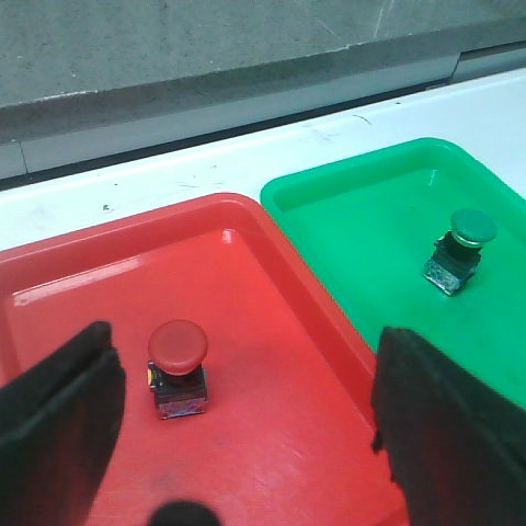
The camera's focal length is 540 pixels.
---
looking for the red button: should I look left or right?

left

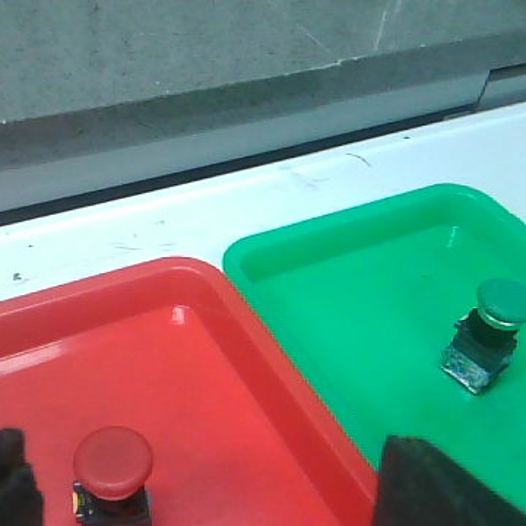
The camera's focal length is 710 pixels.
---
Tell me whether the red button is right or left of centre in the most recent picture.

left

